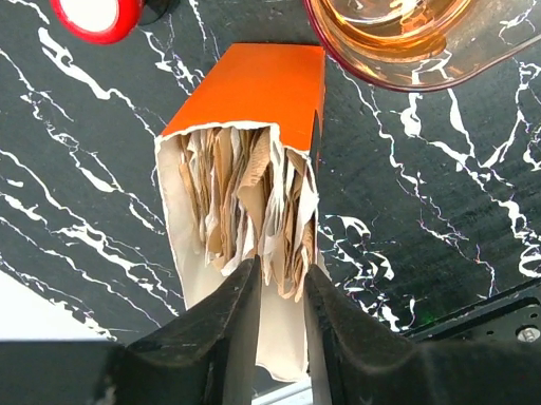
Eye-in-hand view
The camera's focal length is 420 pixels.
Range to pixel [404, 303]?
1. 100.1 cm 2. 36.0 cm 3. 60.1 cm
2.
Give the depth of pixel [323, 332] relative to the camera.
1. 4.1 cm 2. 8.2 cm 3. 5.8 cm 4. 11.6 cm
2.
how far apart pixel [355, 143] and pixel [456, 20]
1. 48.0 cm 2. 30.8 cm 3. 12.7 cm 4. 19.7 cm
3.
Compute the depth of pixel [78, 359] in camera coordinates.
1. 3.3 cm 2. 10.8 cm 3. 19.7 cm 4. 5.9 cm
1.
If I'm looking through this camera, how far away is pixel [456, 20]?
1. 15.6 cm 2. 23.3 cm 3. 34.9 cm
1.
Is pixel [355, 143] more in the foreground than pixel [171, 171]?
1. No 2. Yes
1.
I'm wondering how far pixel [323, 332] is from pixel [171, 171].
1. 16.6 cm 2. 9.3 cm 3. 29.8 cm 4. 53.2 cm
2.
